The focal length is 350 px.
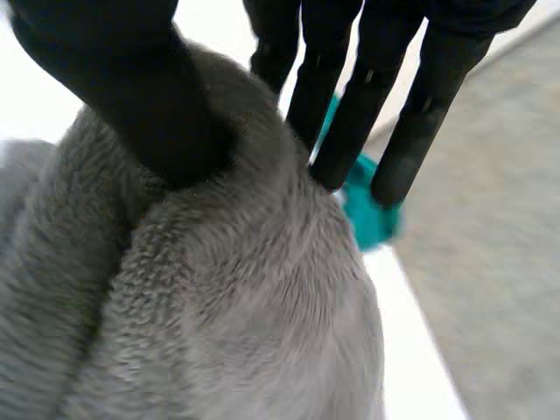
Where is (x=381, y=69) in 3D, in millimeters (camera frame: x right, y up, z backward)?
(37, 49, -121)

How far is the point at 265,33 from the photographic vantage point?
121 millimetres

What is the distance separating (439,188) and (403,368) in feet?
1.421

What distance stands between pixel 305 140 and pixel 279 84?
2.4 cm

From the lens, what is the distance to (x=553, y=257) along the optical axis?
1.837 ft

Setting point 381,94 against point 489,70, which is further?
point 489,70

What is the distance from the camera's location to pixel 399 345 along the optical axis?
452 mm

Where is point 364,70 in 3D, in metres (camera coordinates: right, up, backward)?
(0.031, 0.049, -0.123)

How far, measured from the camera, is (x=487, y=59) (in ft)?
2.562

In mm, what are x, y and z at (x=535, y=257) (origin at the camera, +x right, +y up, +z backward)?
(436, -85, -574)

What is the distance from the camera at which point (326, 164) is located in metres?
0.127

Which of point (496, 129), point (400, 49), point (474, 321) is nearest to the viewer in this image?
point (400, 49)

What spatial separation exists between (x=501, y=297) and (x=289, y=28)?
63.5 cm

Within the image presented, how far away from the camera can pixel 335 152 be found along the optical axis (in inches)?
4.99

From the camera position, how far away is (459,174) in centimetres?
71.5

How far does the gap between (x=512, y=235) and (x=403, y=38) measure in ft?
2.080

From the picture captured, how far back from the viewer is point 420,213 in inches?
28.96

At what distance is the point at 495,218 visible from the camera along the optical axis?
25.09 inches

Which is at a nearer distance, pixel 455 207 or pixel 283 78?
pixel 283 78

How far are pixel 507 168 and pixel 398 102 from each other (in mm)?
291

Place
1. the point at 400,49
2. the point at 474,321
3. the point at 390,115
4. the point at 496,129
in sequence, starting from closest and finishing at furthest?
the point at 400,49, the point at 474,321, the point at 496,129, the point at 390,115

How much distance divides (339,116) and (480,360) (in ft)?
2.004
